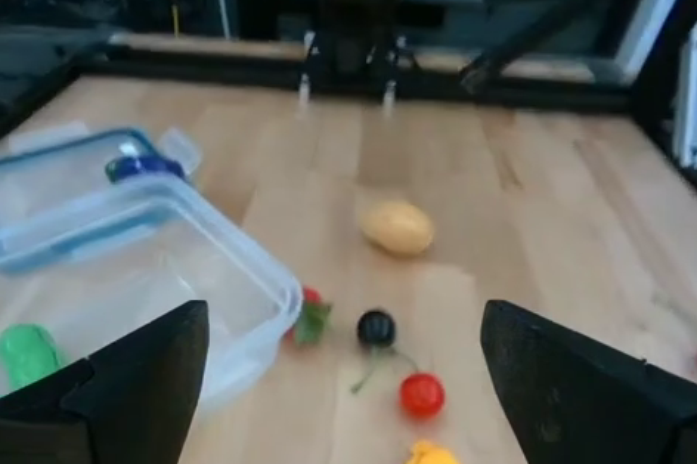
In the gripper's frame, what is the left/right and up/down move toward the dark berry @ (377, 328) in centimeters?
Just 3.9 cm right and 9.8 cm down.
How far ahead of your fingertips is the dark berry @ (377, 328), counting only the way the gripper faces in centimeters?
Estimated 16.6 cm.
